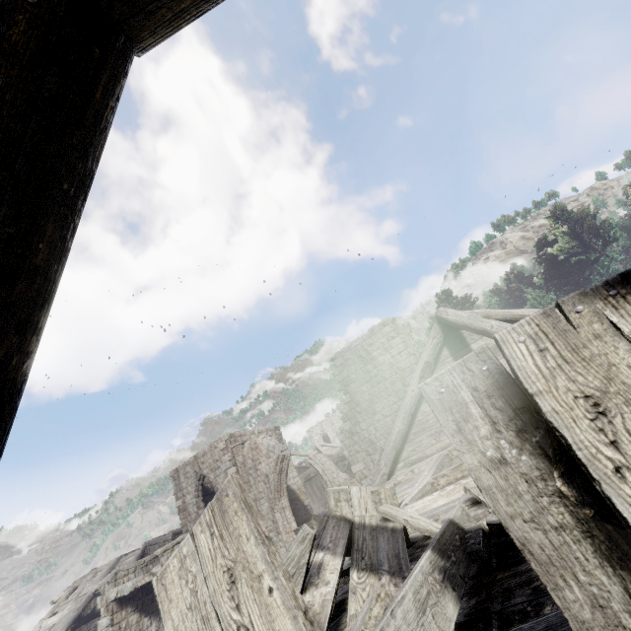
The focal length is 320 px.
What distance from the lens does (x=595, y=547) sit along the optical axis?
74cm

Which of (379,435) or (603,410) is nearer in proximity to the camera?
(603,410)

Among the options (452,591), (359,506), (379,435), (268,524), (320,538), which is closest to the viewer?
(452,591)

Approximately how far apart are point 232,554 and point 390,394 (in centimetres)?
1661

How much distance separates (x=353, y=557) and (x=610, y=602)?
2.06 metres

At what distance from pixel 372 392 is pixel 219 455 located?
11.2m

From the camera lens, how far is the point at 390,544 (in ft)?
7.80

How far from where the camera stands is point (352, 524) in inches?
111

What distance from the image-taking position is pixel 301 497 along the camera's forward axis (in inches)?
906

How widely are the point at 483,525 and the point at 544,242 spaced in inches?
2054

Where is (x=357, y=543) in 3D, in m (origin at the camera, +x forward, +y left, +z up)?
(2.52, -0.33, -1.82)

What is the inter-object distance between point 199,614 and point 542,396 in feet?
4.19

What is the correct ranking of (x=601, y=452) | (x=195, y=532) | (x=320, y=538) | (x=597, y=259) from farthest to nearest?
1. (x=597, y=259)
2. (x=320, y=538)
3. (x=195, y=532)
4. (x=601, y=452)

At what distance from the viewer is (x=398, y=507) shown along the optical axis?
2.84m

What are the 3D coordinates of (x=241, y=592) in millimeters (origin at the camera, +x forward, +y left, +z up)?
(1000, 236, -877)

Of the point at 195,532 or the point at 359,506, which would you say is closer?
the point at 195,532

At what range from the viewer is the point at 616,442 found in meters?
0.70

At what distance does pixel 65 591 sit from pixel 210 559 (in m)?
38.4

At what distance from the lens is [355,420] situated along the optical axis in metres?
17.4

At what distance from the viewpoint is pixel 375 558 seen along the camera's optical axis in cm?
231

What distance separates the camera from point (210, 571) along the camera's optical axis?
1089 millimetres

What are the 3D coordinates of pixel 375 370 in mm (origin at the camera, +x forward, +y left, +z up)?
(17453, -3300, -3027)

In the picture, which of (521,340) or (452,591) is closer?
(521,340)
